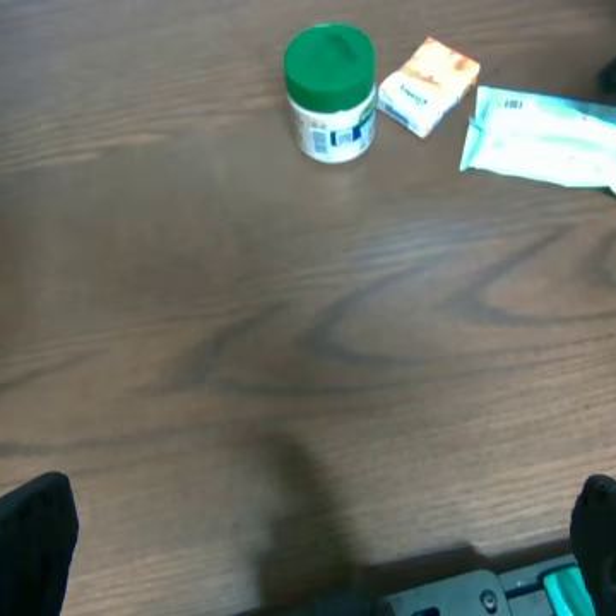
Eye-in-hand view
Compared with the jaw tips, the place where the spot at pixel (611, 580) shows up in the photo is lower.
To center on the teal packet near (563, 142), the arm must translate right.
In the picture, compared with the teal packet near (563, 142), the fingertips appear lower.
